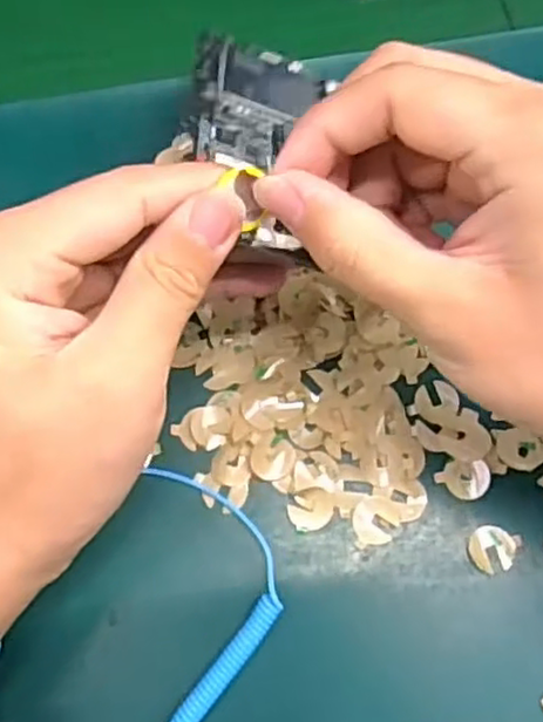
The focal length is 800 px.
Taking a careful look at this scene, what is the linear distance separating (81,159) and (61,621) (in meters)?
0.198

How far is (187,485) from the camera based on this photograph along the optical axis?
1.021ft

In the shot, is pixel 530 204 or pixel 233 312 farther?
pixel 233 312

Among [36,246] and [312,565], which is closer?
[36,246]

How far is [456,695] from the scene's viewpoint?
293 mm

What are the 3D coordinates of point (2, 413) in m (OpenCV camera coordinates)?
(-0.068, 0.013, 0.206)

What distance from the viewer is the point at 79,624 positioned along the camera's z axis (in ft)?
0.988

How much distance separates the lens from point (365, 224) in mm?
217

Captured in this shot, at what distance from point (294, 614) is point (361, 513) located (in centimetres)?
4.4

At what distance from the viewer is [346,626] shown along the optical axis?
0.982ft

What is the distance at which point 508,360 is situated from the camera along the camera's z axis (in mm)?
211

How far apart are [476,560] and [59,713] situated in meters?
0.161

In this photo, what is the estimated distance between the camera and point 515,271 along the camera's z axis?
20.4 centimetres

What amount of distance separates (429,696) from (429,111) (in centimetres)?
20.6

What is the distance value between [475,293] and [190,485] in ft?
0.486

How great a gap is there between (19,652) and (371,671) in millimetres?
126

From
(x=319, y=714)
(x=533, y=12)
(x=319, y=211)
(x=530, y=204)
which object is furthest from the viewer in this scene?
(x=533, y=12)

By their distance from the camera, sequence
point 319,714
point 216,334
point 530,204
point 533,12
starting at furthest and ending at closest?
point 533,12 → point 216,334 → point 319,714 → point 530,204

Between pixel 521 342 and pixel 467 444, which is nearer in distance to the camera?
pixel 521 342

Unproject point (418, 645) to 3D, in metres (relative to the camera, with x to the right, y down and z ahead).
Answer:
(0.054, 0.104, 0.297)

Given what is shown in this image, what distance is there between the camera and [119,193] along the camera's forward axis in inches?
8.56

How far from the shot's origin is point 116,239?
21.9 cm

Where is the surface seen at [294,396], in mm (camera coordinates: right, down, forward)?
(9, 14, 316)
